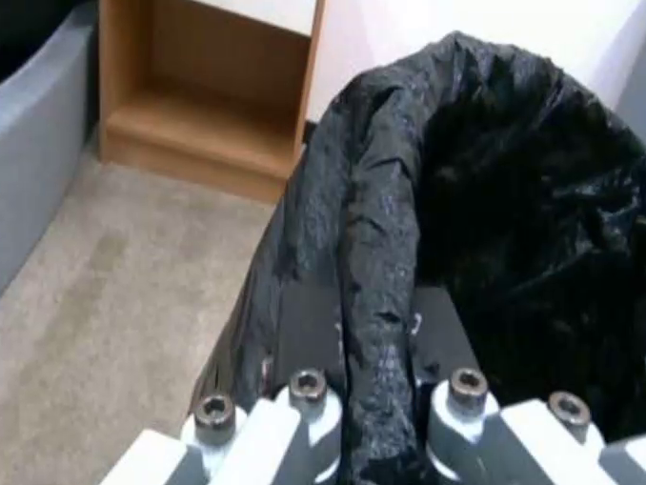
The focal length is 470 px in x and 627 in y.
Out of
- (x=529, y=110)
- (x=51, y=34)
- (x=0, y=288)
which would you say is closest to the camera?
(x=529, y=110)

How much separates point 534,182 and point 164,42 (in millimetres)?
1119

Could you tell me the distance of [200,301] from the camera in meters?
0.727

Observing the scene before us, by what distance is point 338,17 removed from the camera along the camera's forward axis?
3.814ft

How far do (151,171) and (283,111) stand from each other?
36.1 centimetres

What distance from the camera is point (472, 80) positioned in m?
0.166

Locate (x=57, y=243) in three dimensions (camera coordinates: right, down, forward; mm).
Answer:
(-423, 1, 733)

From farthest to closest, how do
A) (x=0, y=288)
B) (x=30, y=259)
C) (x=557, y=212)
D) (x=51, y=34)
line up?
(x=51, y=34) > (x=30, y=259) > (x=0, y=288) > (x=557, y=212)

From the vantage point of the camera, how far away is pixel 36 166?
68.7 cm

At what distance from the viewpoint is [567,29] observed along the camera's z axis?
1178mm

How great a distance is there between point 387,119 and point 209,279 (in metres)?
0.674

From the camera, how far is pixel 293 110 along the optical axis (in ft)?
3.948

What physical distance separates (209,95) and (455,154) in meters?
1.040

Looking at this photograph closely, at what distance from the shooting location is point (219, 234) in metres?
0.867

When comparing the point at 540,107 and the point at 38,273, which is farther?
the point at 38,273

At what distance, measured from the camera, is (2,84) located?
2.114 ft

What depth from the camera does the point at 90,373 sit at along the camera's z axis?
57.9cm

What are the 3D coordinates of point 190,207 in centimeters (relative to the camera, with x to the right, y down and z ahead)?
(-25.9, -5.1, 90.8)

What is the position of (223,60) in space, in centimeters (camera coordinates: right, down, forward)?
(-24.6, -33.7, 116.7)

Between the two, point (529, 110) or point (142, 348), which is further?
point (142, 348)

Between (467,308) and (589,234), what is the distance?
0.058 m

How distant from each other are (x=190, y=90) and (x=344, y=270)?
111.5 centimetres

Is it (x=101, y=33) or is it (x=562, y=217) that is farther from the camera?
(x=101, y=33)
